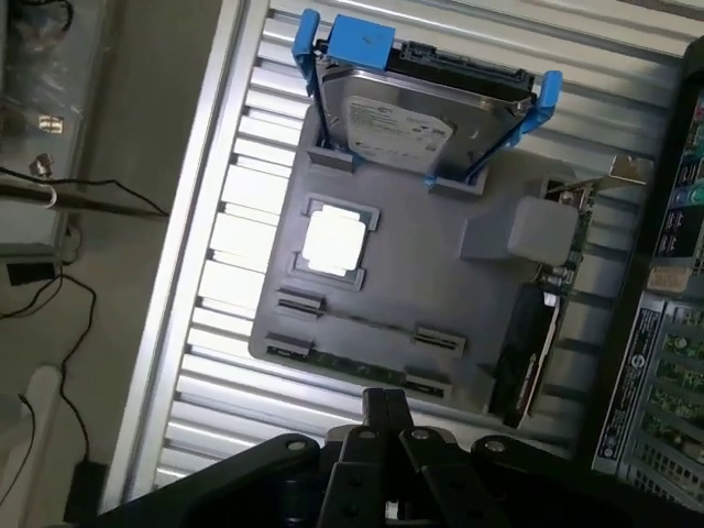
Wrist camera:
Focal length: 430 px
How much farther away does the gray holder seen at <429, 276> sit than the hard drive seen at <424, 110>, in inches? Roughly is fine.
5 inches more distance.

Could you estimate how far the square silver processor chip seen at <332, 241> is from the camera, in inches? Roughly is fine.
Maybe 13 inches.

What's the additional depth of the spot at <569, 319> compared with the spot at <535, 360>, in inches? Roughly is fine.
Something like 3 inches.

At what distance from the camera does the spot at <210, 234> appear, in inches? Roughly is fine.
Roughly 14 inches from the viewpoint.

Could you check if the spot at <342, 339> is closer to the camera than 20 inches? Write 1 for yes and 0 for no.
1

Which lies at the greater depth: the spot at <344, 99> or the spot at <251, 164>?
The spot at <251, 164> is more distant.

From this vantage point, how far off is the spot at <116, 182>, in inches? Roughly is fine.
Close to 47 inches.

